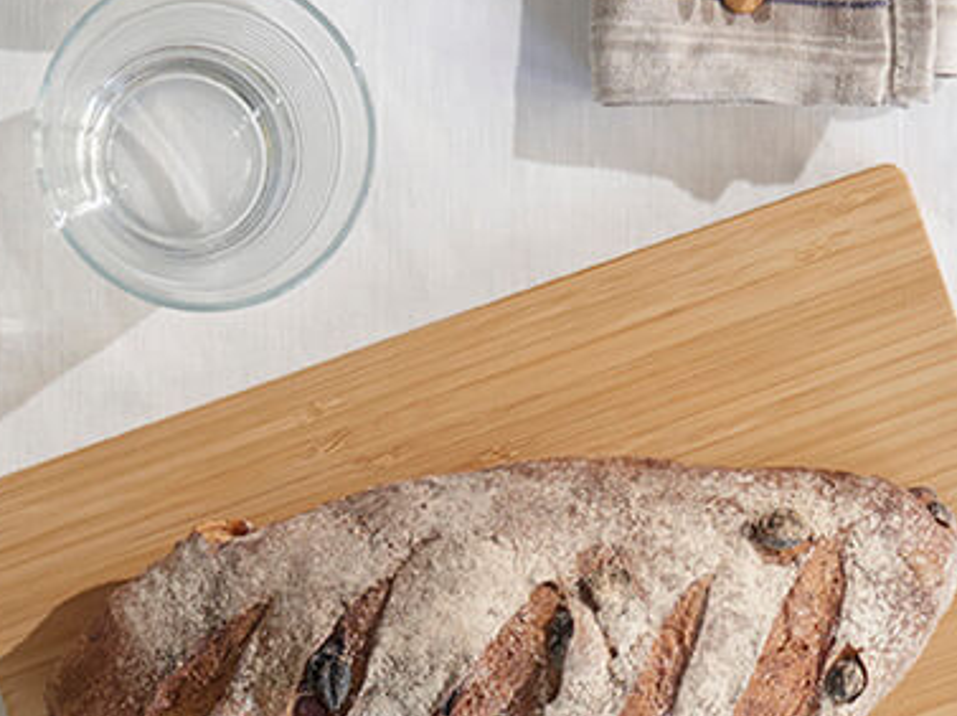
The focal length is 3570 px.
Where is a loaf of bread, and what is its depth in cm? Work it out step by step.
Location: (521, 636)
Endpoints: (49, 689), (955, 590)
Size in pixels = √((955 − 49)² + (689 − 590)²) = 911 px
True size ≈ 24.7 cm
Depth = focal length × true size ÷ size in pixels = 3570 × 24.7 ÷ 911 = 96.8 cm
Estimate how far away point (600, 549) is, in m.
0.967
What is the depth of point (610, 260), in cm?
102.5
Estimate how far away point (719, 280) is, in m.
1.021
